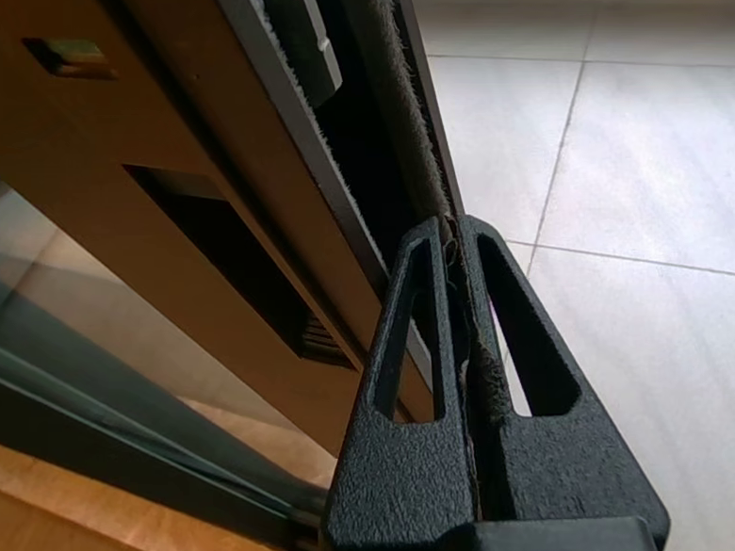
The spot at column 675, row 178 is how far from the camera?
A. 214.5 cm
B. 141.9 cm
B
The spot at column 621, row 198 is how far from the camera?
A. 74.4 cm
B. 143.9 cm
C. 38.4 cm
B
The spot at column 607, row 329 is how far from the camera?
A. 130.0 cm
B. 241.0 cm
A
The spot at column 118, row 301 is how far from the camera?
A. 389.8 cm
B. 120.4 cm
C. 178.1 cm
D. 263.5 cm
C
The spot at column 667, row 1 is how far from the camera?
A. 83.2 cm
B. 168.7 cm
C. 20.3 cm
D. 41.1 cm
B
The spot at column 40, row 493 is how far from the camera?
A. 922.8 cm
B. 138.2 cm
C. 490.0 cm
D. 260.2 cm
B
